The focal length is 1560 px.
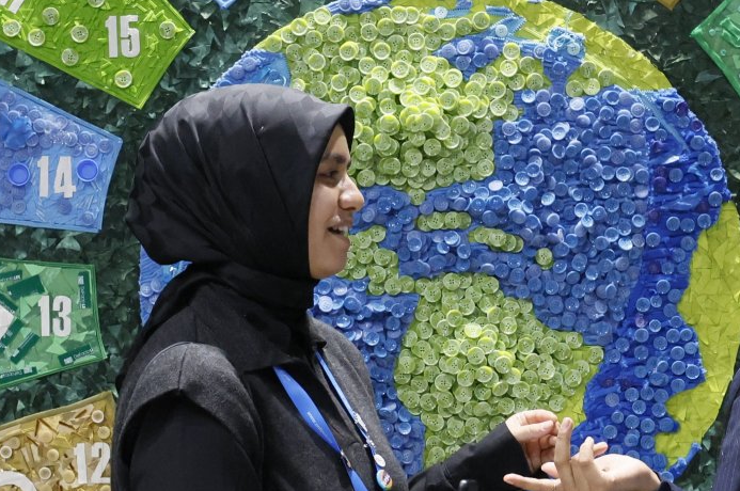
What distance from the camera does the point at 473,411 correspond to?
215 centimetres

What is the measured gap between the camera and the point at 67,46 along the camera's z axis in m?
2.18

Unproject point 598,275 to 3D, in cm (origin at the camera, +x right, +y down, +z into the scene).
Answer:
(31, 4, 214)

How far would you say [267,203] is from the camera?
62.4 inches

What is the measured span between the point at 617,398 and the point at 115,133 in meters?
0.78

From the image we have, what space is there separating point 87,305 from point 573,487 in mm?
746

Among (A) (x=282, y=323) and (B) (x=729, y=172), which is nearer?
(A) (x=282, y=323)

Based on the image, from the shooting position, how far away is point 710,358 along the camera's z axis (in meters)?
2.14

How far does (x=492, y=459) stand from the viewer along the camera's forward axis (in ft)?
6.21

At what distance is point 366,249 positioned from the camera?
2148 mm

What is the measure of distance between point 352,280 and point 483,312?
184mm

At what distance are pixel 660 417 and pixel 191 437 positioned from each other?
0.86 metres

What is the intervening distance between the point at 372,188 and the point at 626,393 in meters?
0.45

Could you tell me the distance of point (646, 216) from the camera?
6.99 ft

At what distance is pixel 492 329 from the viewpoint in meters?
2.14

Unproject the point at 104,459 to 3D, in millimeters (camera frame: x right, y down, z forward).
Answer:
(-364, 294, 2192)

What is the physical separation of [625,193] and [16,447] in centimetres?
91

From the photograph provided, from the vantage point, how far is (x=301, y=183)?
62.3 inches

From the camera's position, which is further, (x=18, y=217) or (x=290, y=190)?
(x=18, y=217)

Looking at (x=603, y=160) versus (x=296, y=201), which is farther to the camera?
(x=603, y=160)

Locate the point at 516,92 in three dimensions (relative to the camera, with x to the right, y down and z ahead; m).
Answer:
(0.20, -0.21, 2.14)
